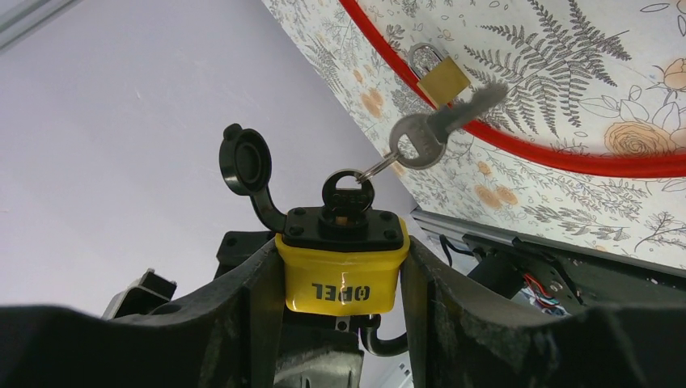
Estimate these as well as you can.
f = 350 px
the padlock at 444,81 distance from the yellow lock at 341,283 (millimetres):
238
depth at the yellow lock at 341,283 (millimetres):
127
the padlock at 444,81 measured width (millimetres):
38
